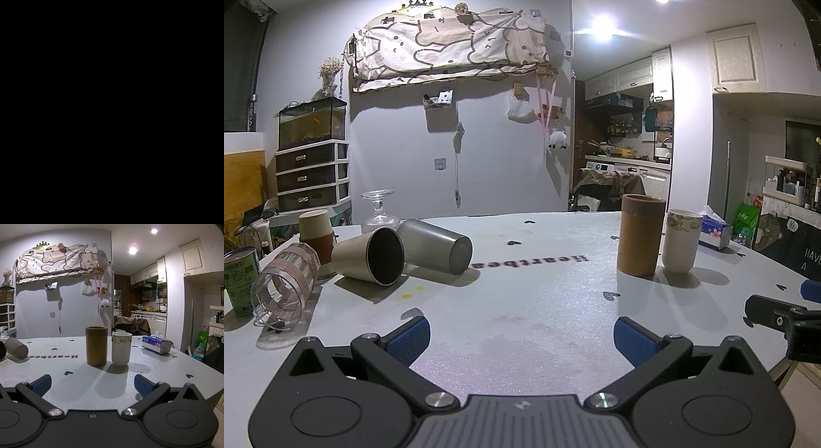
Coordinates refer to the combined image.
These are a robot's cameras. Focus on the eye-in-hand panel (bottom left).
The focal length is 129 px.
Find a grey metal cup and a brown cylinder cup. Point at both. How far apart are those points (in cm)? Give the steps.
Grey metal cup: pixel (17, 347), depth ≈ 40.5 cm
Brown cylinder cup: pixel (96, 345), depth ≈ 38.1 cm
Offset in the image plane ≈ 28.5 cm
Depth offset = 40.5 - 38.1 = 2.4 cm
Total distance = √(offset in the image plane² + depth offset²) = √(28.5² + 2.4²) = 28.6 cm
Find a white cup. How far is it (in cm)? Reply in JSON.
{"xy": [121, 348], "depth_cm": 37.0}
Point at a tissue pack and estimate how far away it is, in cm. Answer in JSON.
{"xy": [156, 343], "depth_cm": 48.4}
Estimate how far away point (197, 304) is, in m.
1.373
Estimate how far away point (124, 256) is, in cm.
195.7
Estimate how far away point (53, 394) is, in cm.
25.2
